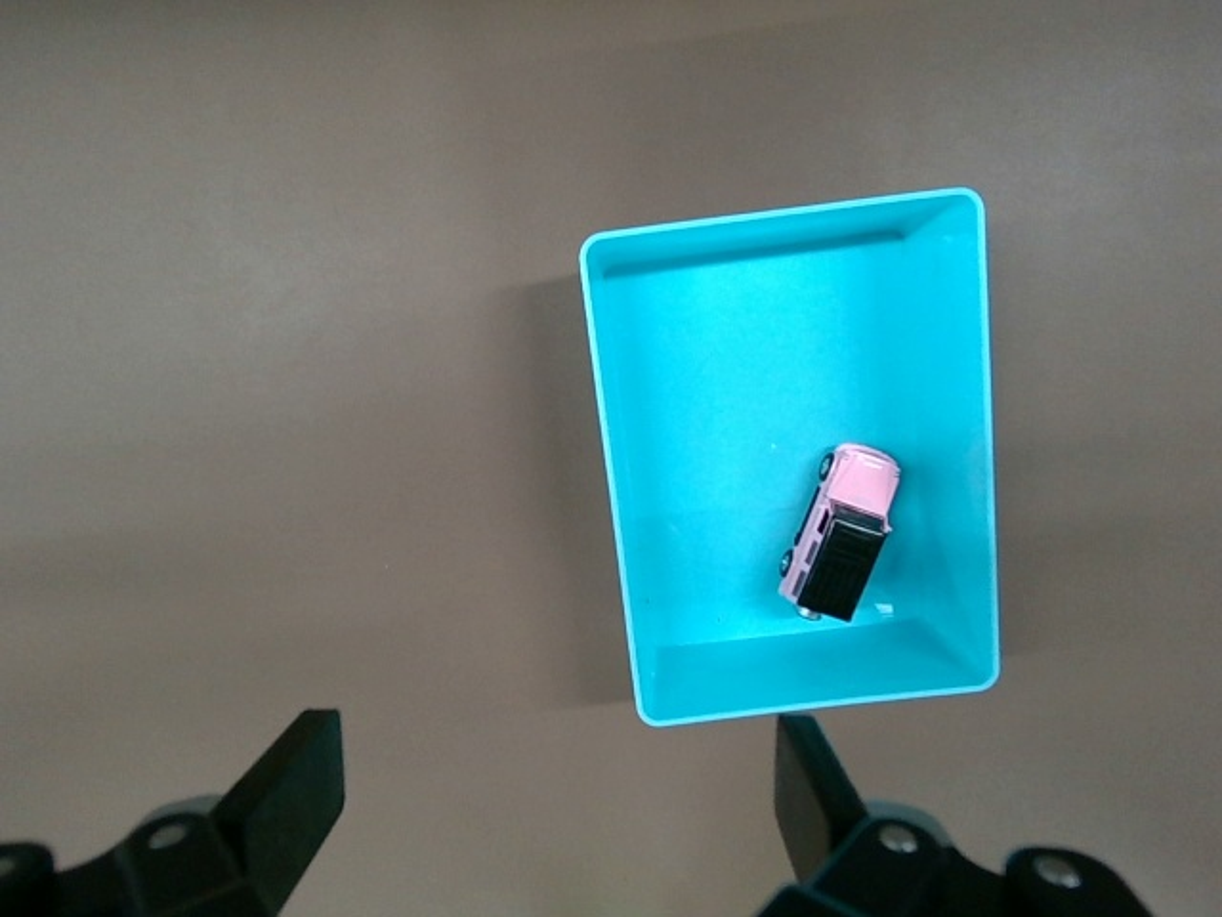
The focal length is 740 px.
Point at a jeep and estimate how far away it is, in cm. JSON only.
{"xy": [841, 528], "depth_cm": 49.9}
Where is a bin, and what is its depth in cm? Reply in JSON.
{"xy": [631, 556], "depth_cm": 49.4}
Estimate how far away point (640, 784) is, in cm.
59.4
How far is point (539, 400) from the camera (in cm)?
54.7
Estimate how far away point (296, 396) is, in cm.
55.1
